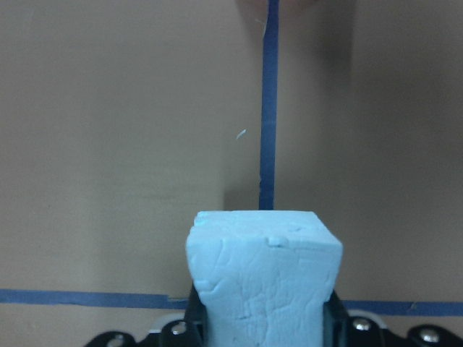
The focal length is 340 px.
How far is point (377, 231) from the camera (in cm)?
22.1
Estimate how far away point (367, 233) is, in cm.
22.1
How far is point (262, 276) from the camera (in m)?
0.132
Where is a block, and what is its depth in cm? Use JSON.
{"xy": [264, 267], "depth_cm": 13.2}
